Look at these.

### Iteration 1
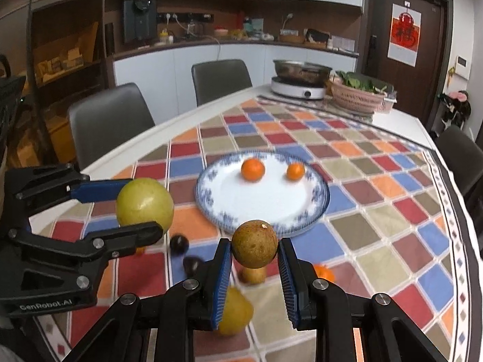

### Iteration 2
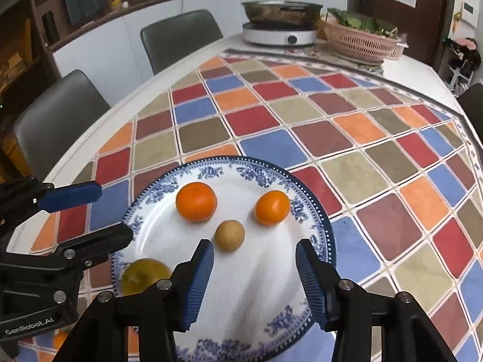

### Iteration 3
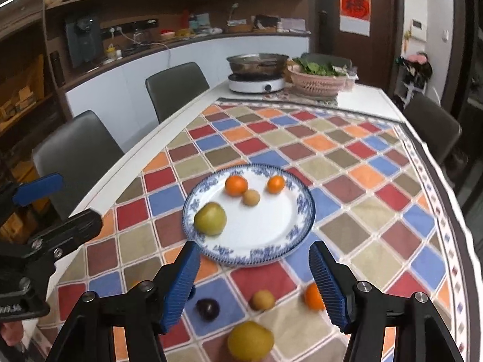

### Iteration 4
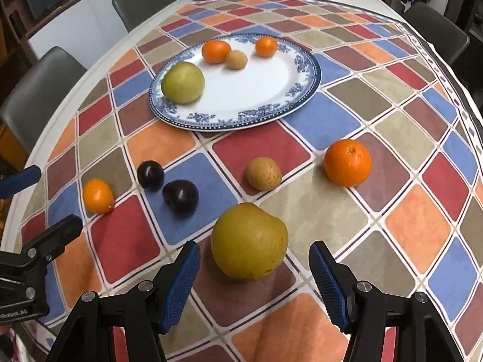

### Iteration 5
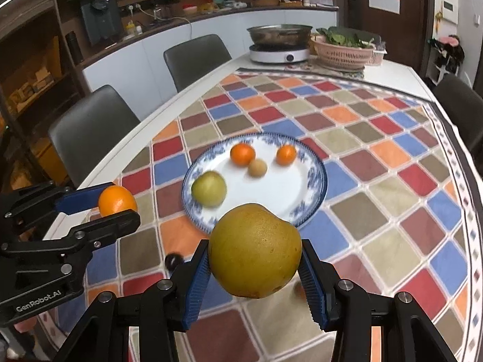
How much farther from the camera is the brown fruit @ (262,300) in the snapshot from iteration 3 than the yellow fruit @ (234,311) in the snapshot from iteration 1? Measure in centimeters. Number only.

6.1

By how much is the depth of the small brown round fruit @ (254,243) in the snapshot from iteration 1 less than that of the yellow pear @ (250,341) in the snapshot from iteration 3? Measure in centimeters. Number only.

5.9

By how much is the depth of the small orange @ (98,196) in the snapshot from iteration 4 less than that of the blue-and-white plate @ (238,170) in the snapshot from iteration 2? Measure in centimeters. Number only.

7.9

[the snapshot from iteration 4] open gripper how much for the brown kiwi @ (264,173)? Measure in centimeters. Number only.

2.6

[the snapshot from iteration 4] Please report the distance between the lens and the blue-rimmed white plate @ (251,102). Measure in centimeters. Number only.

21.4

